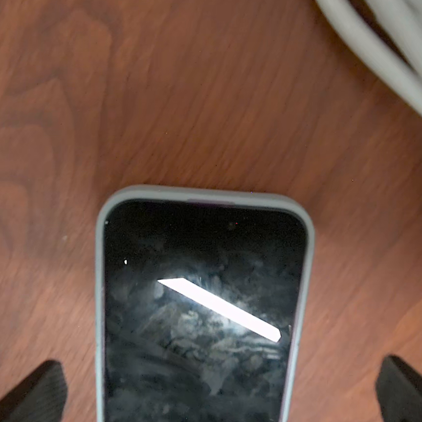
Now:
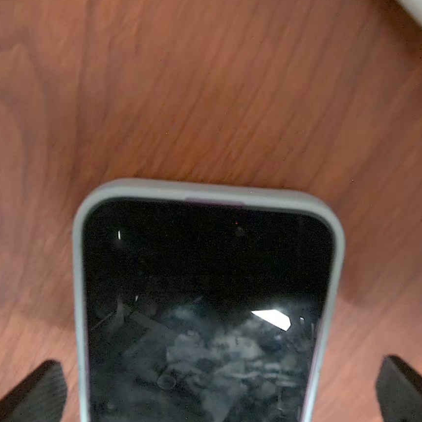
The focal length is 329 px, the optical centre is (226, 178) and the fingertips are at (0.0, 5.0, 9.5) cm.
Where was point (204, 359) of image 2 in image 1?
[202, 336]
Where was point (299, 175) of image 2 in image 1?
[279, 180]
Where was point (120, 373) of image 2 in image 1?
[131, 350]
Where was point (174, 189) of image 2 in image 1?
[178, 193]
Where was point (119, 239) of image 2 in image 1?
[133, 234]
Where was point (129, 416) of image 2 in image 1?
[138, 389]
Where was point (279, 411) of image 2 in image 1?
[266, 382]
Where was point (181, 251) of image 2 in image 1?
[184, 243]
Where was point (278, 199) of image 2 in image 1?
[262, 200]
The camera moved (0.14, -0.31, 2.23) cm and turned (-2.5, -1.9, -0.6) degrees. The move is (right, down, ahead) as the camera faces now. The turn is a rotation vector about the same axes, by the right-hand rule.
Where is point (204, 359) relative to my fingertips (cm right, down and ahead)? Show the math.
In image 1: (202, 336)
Lens distortion: small
With the camera's turn undone = (202, 336) rotated by (2.5, 1.9, 0.6) degrees = (212, 318)
Shift in y = 318 − 359 = -41 px
Pixels from centre = 318 − 178 = 140 px
Depth = (focal length × move down − pixels from centre × move ahead) / shift = (329 × (-0.31) − 140 × 2.23) / (-41) = (-101.99 − 312.2) / (-41) = -414.19 / (-41) = 10.1 cm
Right of the camera ≈ -0.7 cm
Down from the camera ≈ 5.2 cm
From the fingertips = (right, down, depth) − fingertips = (-0.7, 5.2, 10.1) − (0.0, 5.0, 9.5) = (-0.7, 0.2, 0.6) cm
Would the fingertips close on that exact spot? yes
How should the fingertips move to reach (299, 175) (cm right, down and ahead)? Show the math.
In image 1: (279, 180)
Lens distortion: small
With the camera's turn undone = (279, 180) rotated by (2.5, 1.9, 0.6) degrees = (290, 166)
Shift in x = 290 − 299 = -9 px, too small to triangulate
Estimated depth ≈ 9.7 cm
Right of the camera = (x − centre x) × depth / focal length = (299 − 226) × 9.7 / 329 = 2.2 cm
Down from the camera = (y − centre y) × depth / focal length = (175 − 178) × 9.7 / 329 = -0.1 cm
From the fingertips = (right, down, depth) − fingertips = (2.2, -0.1, 9.7) − (0.0, 5.0, 9.5) = (2.2, -5.1, 0.2) cm
Would the fingertips close on that exact spot? no
